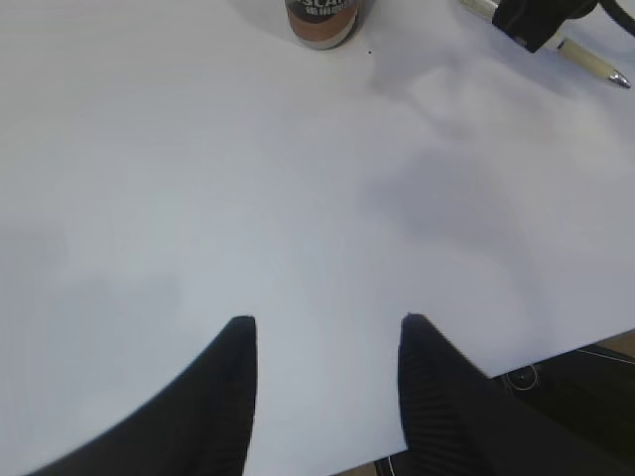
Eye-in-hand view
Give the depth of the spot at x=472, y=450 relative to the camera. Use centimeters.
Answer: roughly 7 cm
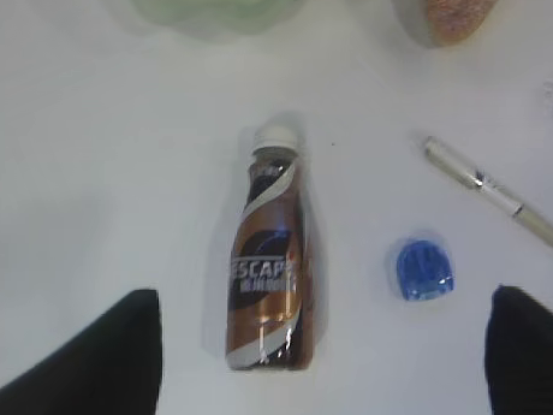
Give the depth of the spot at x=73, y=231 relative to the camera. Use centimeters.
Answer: roughly 45 cm
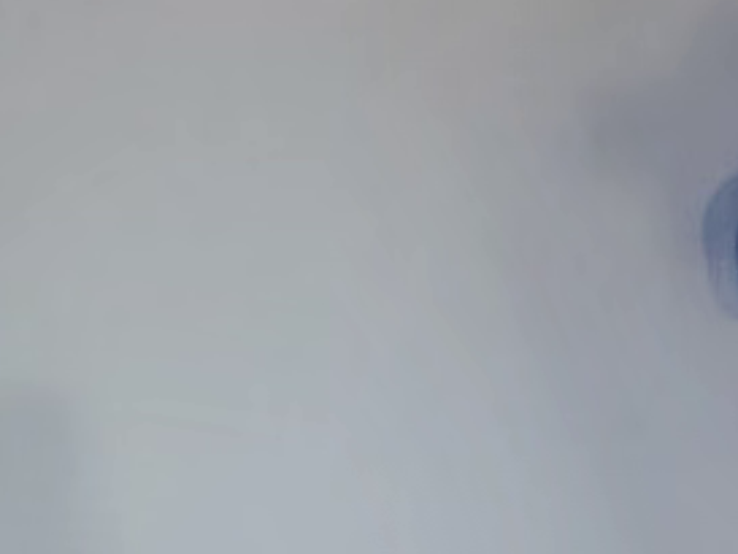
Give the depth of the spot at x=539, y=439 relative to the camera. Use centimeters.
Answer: roughly 35 cm
